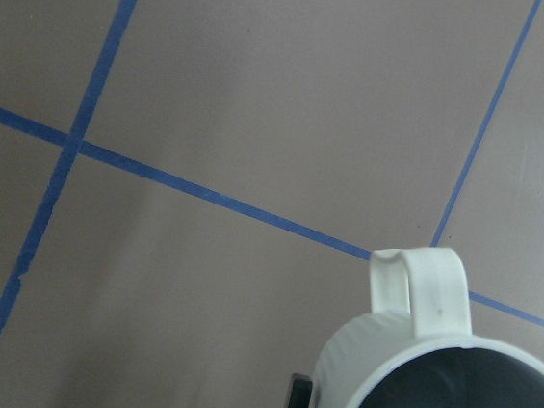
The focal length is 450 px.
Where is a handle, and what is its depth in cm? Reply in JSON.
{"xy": [422, 283], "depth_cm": 15.9}
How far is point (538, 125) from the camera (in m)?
0.58
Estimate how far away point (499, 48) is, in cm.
51.8
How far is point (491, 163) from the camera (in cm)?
55.2
